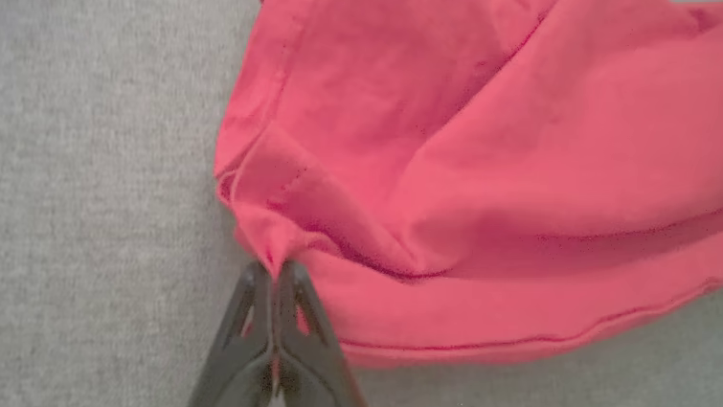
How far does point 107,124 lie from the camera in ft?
0.449

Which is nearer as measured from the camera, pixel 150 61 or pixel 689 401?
pixel 150 61

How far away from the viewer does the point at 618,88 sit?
0.230 m

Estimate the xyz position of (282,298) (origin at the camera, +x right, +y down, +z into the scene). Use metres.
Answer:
(-0.015, 0.019, 0.090)

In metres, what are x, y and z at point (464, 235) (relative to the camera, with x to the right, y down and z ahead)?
(0.032, 0.010, 0.159)

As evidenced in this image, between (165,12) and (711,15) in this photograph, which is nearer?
(165,12)

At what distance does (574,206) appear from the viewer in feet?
0.588

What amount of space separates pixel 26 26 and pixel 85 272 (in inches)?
3.44

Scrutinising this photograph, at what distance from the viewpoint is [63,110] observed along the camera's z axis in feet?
0.434

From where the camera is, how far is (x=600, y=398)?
7.39 inches

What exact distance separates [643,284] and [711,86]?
0.110 m

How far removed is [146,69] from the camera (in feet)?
0.497

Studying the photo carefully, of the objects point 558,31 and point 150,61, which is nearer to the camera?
point 150,61

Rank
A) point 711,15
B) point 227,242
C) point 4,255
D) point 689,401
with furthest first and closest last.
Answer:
point 711,15 → point 689,401 → point 227,242 → point 4,255

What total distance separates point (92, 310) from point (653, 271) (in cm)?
20.0

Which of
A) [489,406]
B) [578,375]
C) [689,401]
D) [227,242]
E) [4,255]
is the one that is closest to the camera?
[4,255]

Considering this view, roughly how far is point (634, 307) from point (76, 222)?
0.191 meters

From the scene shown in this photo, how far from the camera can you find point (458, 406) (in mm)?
157

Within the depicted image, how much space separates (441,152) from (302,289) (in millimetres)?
92

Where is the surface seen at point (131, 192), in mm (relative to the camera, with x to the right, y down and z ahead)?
(-68, -4, 131)

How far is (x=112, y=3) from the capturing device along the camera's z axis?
0.518ft

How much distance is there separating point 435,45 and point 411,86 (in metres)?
0.017

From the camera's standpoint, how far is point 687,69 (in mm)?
247
